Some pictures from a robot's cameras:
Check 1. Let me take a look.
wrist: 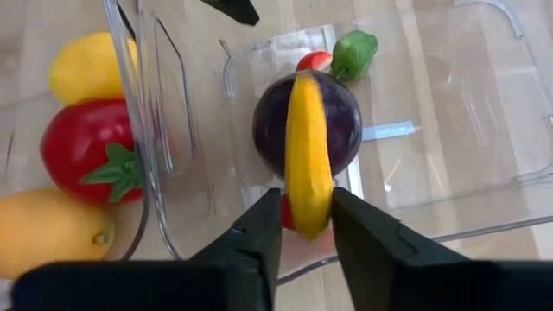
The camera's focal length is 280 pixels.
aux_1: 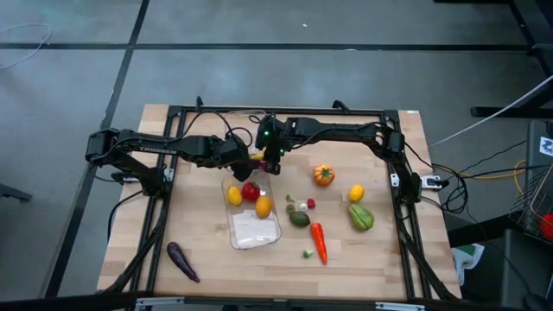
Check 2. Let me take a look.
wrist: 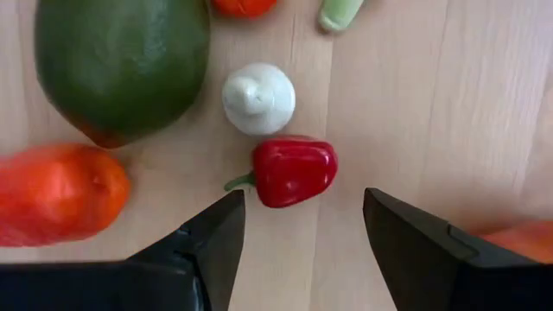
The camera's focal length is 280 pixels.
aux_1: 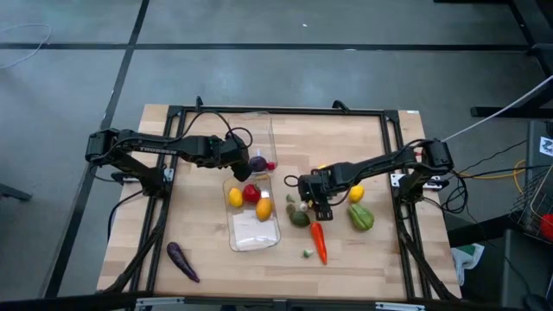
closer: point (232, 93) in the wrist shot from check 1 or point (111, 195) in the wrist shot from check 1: point (111, 195) in the wrist shot from check 1
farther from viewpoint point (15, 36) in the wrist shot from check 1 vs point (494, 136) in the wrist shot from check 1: point (15, 36) in the wrist shot from check 1
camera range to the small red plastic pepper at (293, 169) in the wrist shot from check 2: 108 millimeters
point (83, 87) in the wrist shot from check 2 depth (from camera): 83 millimeters
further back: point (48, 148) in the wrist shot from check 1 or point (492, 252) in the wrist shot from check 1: point (492, 252) in the wrist shot from check 1
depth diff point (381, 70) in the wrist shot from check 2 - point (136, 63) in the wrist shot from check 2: 40 millimeters
